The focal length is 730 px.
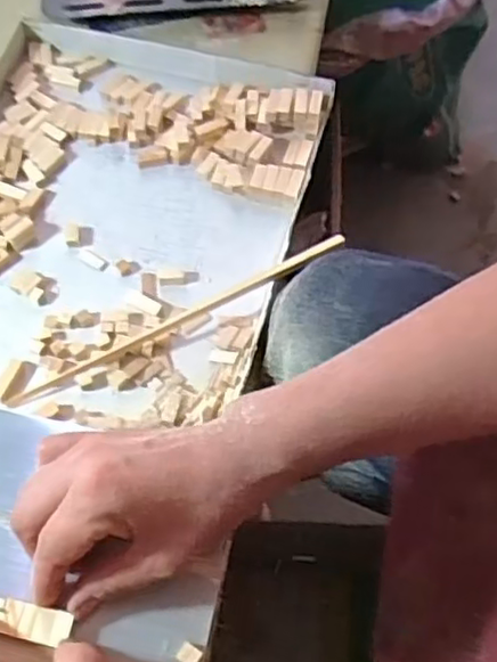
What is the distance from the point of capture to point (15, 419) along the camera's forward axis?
42.5 centimetres

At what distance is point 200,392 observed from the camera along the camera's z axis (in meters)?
0.53

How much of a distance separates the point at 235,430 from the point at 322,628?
469 millimetres

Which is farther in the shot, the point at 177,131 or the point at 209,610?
the point at 177,131

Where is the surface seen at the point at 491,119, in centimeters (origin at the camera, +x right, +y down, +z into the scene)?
(50.5, -44.5, 162.7)

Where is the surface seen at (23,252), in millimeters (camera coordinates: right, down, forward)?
(-187, -65, 589)

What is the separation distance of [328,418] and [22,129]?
1.426 feet

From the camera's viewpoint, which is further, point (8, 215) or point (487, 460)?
point (8, 215)

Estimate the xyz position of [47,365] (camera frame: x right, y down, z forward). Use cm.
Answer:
(-15.3, 2.6, 53.6)

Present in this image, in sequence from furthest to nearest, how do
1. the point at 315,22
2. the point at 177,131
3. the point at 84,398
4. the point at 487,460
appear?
the point at 315,22
the point at 177,131
the point at 84,398
the point at 487,460

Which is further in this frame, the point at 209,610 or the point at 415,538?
the point at 415,538

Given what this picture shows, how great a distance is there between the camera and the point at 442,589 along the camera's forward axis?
463 millimetres

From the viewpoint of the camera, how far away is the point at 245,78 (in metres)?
0.68

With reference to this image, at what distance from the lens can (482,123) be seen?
5.251ft

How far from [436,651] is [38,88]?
56.7cm

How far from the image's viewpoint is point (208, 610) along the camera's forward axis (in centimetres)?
37.9

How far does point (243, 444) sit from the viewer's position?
35.6 cm

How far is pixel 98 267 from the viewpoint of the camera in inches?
23.00

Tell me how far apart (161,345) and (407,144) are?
3.274ft

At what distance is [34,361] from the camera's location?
0.54 m

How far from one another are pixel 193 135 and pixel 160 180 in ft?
0.16

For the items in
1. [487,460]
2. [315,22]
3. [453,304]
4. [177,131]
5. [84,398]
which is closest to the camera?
[453,304]

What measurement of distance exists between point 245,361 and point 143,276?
0.12 m
